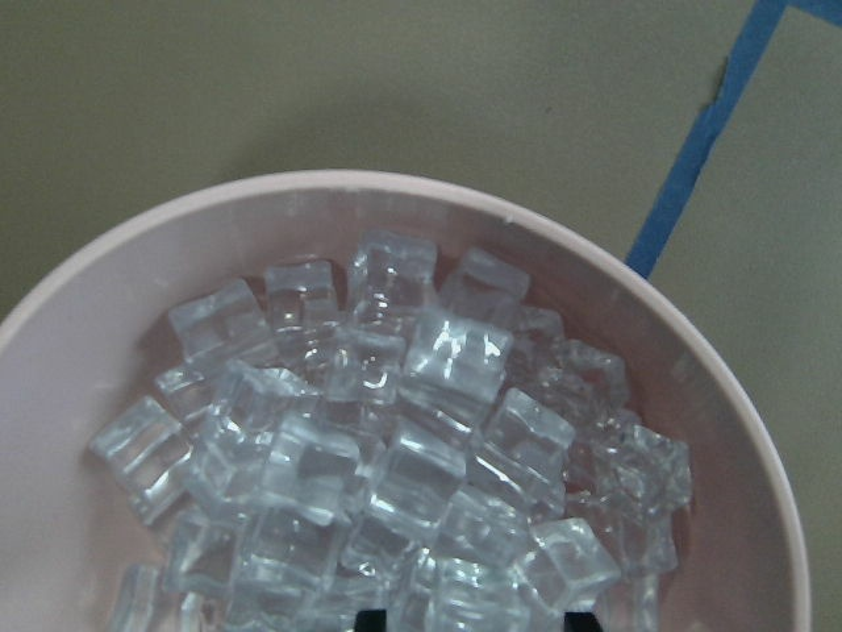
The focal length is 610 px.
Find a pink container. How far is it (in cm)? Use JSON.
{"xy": [86, 341], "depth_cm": 15.6}
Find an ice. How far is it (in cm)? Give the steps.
Position in the image: (145, 450)
Edges: (118, 416), (178, 495)
Span in the image = sqrt((178 - 118)**2 + (495 - 416)**2) = 99 px
Real span ~ 3.0 cm
Depth = focal length * real span / span in the image = 610 * 3.0 / 99 = 18.5 cm
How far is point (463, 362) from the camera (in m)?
0.15
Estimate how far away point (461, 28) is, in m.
0.21
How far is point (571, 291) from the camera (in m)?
0.15
